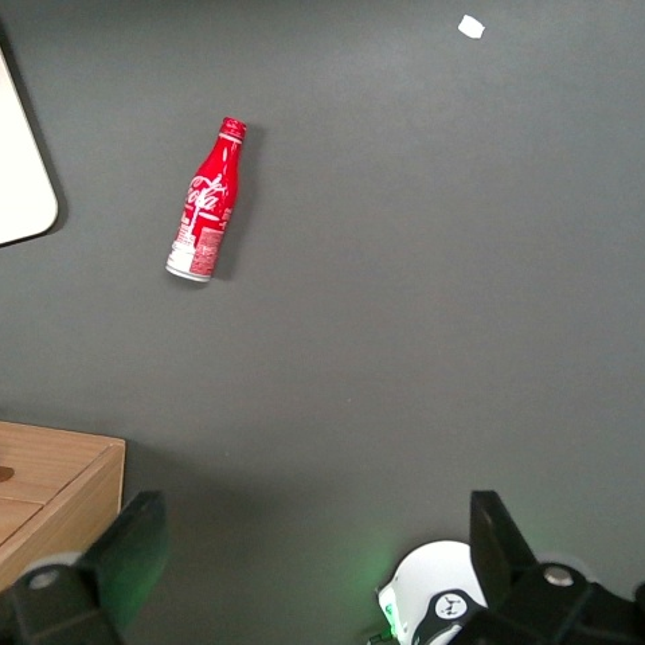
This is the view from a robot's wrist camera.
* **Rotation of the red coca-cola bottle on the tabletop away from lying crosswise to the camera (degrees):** 71
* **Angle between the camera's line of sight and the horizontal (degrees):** 79
